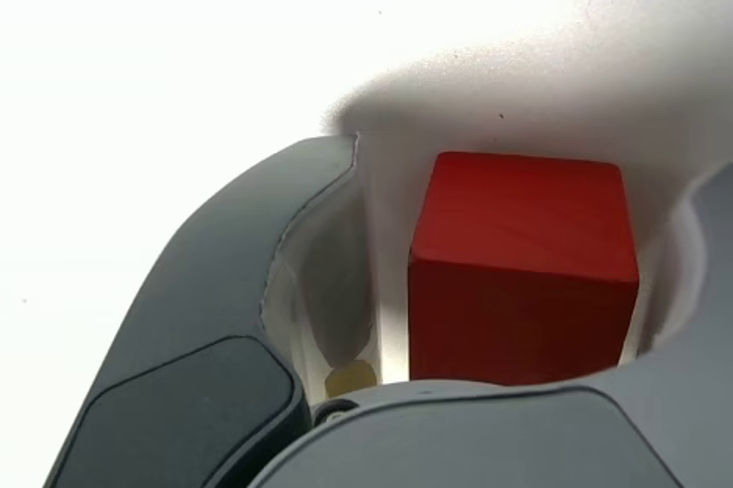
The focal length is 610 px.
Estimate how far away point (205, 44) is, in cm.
14.3
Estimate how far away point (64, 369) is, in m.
0.237
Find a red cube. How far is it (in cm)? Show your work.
Pixel: (522, 255)
Opposite edges: (410, 264), (636, 277)
Apparent size = √((636 − 410)² + (277 − 264)²) = 226 px
Actual size ≈ 3.8 cm
Distance = focal length × actual size / apparent size = 610 × 3.8 / 226 = 10.3 cm
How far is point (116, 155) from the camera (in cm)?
16.8
